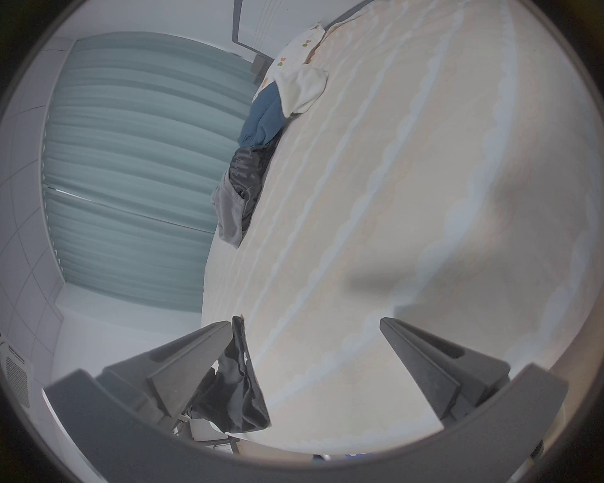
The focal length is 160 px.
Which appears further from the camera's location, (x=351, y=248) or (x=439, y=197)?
(x=351, y=248)

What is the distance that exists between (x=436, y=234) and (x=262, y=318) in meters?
0.259

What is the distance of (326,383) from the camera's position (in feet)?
0.397

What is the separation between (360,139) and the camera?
6.06 inches

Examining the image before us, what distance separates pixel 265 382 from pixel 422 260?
0.269 meters

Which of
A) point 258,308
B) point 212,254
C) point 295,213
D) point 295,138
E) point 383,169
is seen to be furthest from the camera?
point 212,254

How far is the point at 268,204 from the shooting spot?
0.335 meters

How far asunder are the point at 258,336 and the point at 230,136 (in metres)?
1.583

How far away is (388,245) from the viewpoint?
111mm

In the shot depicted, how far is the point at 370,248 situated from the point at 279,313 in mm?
153

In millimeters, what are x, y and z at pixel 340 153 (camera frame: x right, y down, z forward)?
(47, -106, 178)

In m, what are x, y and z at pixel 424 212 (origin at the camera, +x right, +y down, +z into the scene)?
(0.082, -0.020, 0.093)

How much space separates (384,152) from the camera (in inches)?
4.98

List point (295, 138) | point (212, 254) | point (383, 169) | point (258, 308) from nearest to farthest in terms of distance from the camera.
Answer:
1. point (383, 169)
2. point (258, 308)
3. point (295, 138)
4. point (212, 254)

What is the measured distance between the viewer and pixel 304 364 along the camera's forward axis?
0.149 metres

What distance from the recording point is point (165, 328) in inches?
72.46

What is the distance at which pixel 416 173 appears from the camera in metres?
0.100

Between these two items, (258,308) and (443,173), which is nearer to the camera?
(443,173)

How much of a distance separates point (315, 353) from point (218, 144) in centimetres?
165.7

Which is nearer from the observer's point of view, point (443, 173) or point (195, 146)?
point (443, 173)

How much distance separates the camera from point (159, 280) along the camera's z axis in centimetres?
177.3

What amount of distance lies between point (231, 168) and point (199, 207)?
4.660ft

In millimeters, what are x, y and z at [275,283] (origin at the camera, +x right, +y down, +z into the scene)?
(-39, 62, 238)
